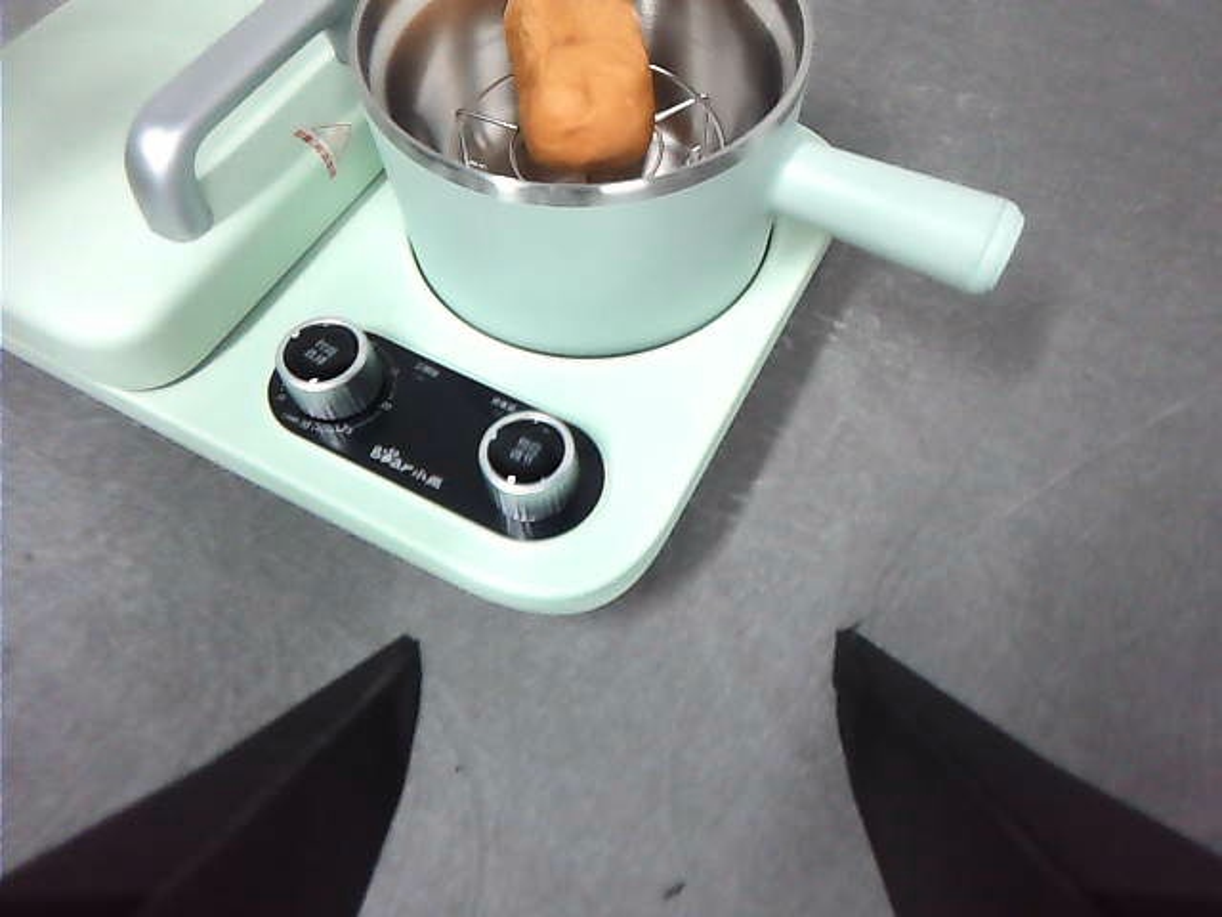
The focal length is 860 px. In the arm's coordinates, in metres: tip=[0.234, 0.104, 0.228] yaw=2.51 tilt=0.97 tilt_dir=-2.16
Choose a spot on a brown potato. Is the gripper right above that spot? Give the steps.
Brown potato: at (577, 81)
Where the gripper would land: (659, 881)
Gap right in the picture ≈ -0.022 m
Gap up in the picture ≈ 0.229 m
Picture right, in the arm's axes = (cos(yaw), sin(yaw)) = (cos(2.51), sin(2.51)) = (-0.807, 0.590)
Picture up, in the arm's axes = (-sin(yaw), cos(yaw)) = (-0.590, -0.807)
Move = gap right · picture right + gap up · picture up = -0.022 · (-0.807, 0.590) + 0.229 · (-0.590, -0.807) = (-0.117, -0.198) m
Target = tip + move = (0.234, 0.104) + (-0.117, -0.198) = (0.117, -0.094) m
Length of the move = √((-0.117)² + (-0.198)²) = 0.230 m
Lined up (within 0.02 m)? 0.230 ≥ 0.02, so no
